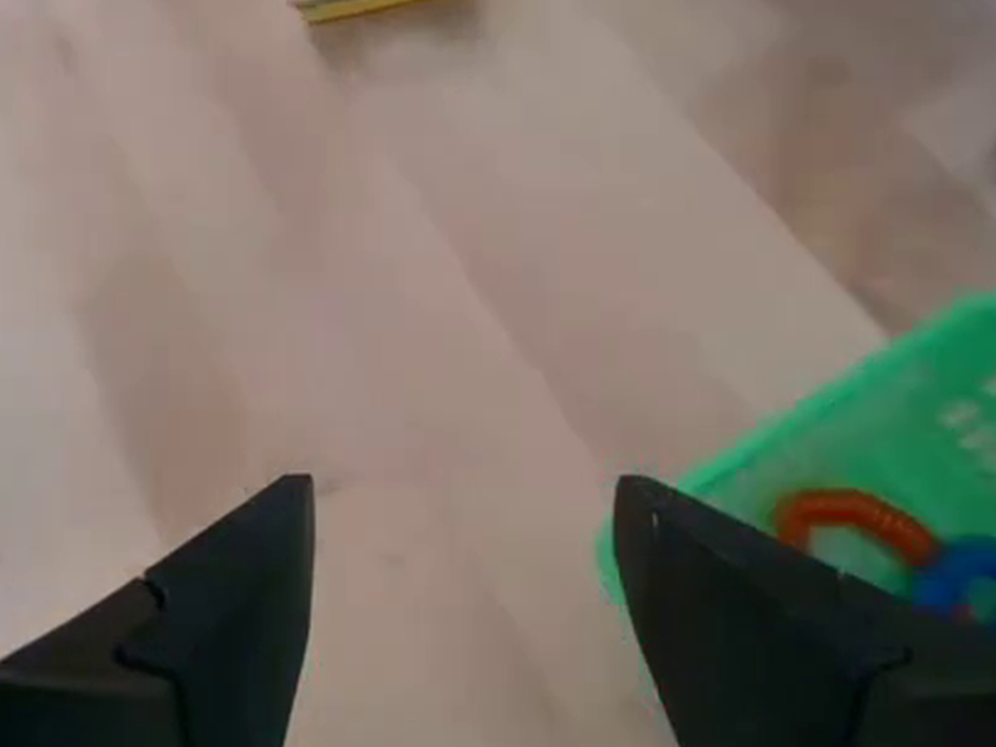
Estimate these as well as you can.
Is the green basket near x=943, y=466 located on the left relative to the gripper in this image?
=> No.
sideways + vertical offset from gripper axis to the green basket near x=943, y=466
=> Move the gripper 0.139 metres right and 0.044 metres down.
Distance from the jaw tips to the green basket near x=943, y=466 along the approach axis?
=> Around 0.100 metres to go.
